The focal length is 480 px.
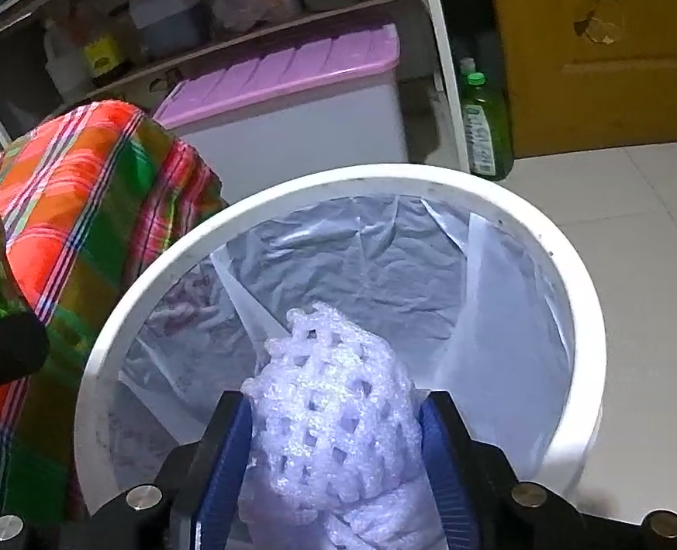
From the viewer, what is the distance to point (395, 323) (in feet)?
1.132

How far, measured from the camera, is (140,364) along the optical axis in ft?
0.808

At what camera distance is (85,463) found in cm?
17.9

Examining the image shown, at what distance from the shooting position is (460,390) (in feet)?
0.964

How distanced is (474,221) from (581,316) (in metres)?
0.093

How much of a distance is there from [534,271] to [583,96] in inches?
35.64

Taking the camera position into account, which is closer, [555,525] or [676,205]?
[555,525]

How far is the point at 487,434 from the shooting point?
0.876 feet

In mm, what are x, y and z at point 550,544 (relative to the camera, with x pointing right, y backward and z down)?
(34, -62, 43)

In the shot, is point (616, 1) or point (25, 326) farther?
point (616, 1)

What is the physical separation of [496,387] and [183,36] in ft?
3.674

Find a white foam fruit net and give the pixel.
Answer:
[326,449]

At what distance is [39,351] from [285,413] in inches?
2.97

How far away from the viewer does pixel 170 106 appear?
38.45 inches

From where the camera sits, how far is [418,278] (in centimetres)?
30.8

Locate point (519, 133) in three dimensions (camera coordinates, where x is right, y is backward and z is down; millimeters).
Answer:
(404, -978, -316)

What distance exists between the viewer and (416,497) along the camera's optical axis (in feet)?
0.396
